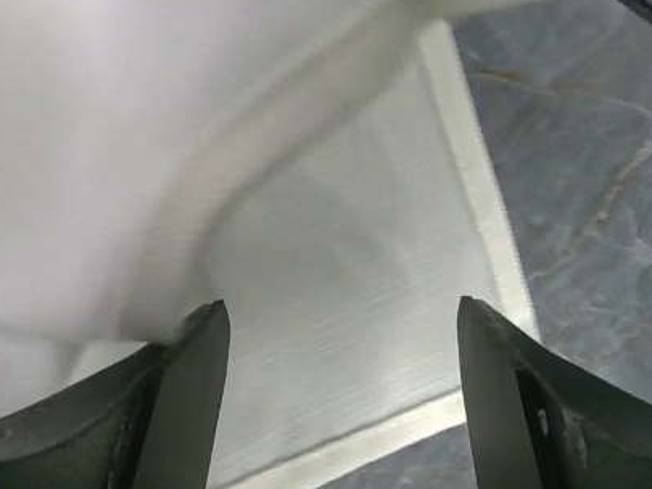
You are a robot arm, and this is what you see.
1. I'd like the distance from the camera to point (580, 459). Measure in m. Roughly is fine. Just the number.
0.07
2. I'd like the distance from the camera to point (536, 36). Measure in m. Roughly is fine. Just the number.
0.16
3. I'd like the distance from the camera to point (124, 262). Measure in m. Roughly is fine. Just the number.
0.15
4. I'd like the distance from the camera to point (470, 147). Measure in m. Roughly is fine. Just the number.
0.17
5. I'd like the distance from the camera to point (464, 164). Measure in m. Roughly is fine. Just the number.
0.17
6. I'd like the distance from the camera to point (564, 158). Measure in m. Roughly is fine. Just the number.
0.17
